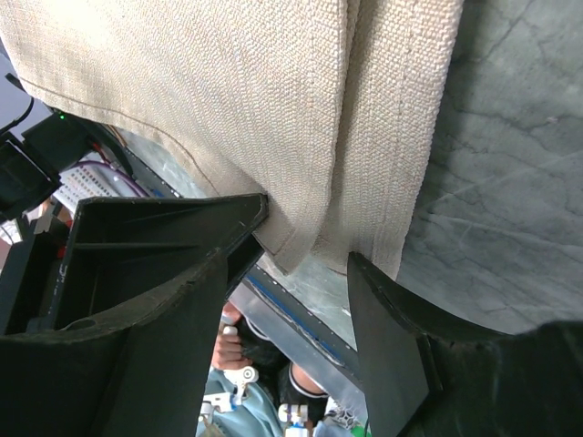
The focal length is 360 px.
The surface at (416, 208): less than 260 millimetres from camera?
Yes
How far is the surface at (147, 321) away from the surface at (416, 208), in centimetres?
~7.7 centimetres
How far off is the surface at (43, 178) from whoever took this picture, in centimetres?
Its depth is about 43.5 centimetres.
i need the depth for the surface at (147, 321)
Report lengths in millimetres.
77 millimetres, roughly.
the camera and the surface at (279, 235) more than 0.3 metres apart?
No
